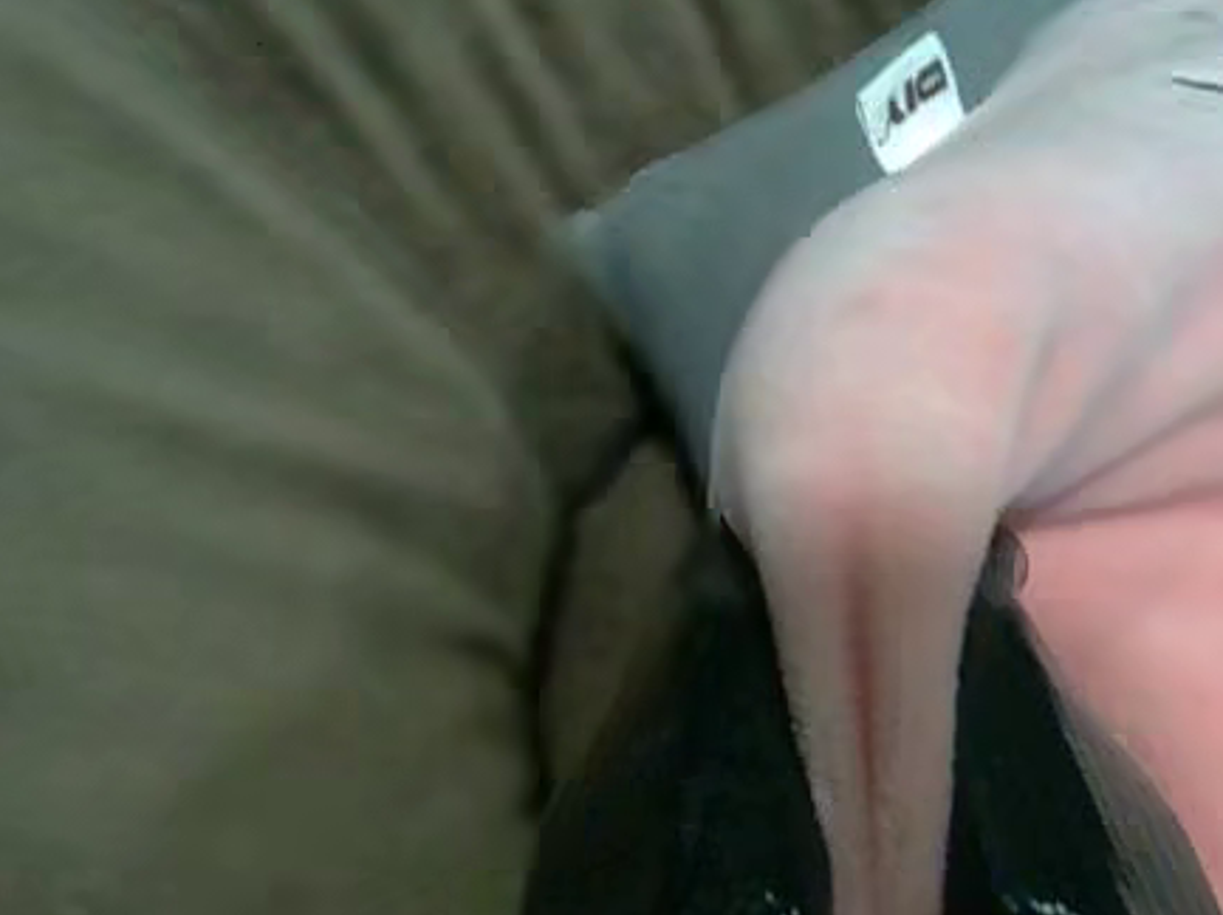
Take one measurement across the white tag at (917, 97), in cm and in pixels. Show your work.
Actual size: about 3.0 cm
Edges: (867, 138), (951, 71)
Apparent size = sqrt((951 - 867)^2 + (138 - 71)^2) = 107 px
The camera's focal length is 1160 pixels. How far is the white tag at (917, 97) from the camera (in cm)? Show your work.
Depth = focal length * actual size / apparent size = 1160 * 3.0 / 107 = 32.5 cm
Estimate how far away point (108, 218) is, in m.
0.285
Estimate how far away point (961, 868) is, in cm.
6.4
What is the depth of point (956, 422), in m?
0.075
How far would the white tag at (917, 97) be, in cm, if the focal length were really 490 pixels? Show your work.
Depth = focal length * actual size / apparent size = 490 * 3.0 / 107 = 13.7 cm
